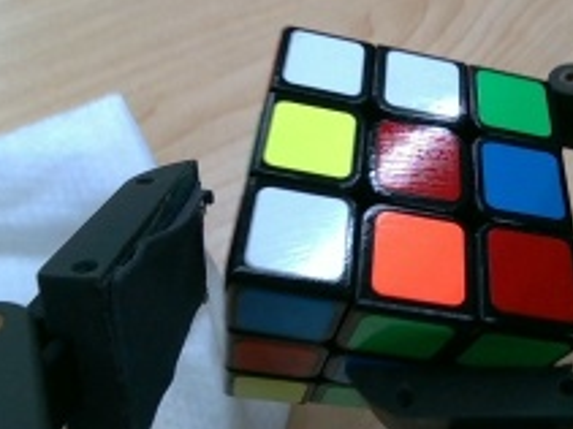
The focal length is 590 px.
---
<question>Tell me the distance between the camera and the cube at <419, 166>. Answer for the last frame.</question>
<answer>Approximately 103mm.</answer>
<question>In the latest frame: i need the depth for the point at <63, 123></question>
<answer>Approximately 184mm.</answer>
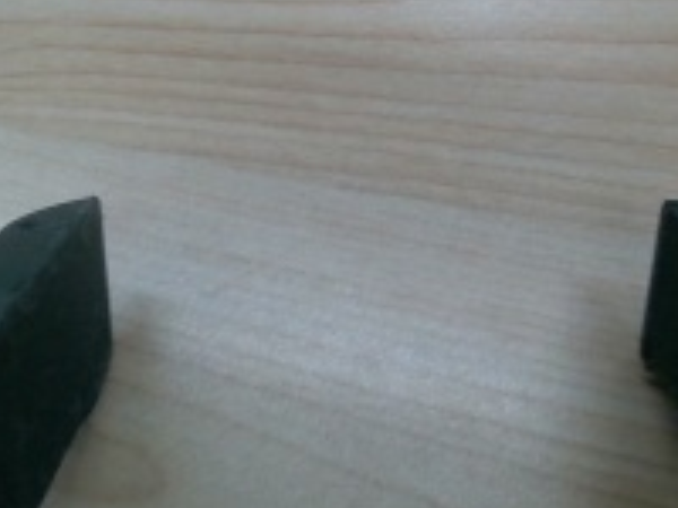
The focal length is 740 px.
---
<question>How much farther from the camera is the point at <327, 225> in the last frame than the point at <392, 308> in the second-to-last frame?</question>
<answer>24mm.</answer>
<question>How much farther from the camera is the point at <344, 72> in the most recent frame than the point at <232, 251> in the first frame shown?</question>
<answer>39mm.</answer>
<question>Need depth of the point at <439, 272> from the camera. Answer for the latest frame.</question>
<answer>Approximately 111mm.</answer>
